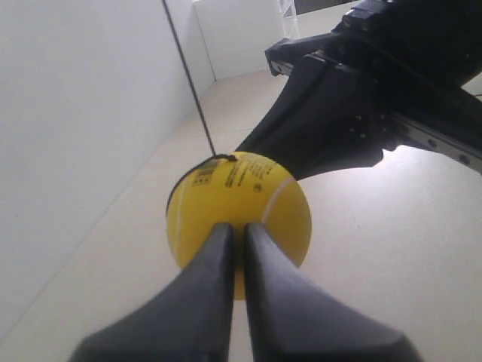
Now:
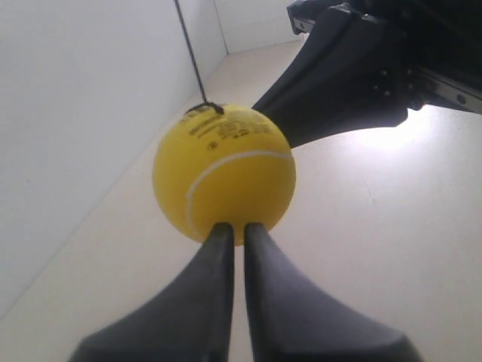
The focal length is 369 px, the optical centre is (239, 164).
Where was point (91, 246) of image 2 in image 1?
[81, 278]
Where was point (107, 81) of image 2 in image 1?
[97, 113]
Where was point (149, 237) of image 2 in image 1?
[139, 268]
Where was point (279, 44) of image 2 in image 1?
[266, 71]
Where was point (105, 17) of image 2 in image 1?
[95, 52]
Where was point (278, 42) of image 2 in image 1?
[265, 68]
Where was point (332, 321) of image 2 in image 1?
on the gripper
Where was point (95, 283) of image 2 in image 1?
[85, 317]
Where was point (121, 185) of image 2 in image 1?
[111, 214]
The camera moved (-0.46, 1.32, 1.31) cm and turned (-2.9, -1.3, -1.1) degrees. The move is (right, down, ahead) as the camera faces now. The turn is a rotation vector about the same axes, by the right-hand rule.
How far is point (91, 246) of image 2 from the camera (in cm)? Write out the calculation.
In image 1: (81, 278)
Lens distortion: small
Corrected for the turn = (81, 278) rotated by (2.9, 1.3, 1.1) degrees = (91, 254)
Disparity in y = 254 - 246 = 8 px, too small to triangulate
Depth: about 45.5 cm
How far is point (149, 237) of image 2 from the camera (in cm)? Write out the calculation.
In image 1: (139, 268)
Lens distortion: small
Corrected for the turn = (139, 268) rotated by (2.9, 1.3, 1.1) degrees = (147, 246)
Disparity in y = 246 - 237 = 9 px, too small to triangulate
Depth: about 44.1 cm
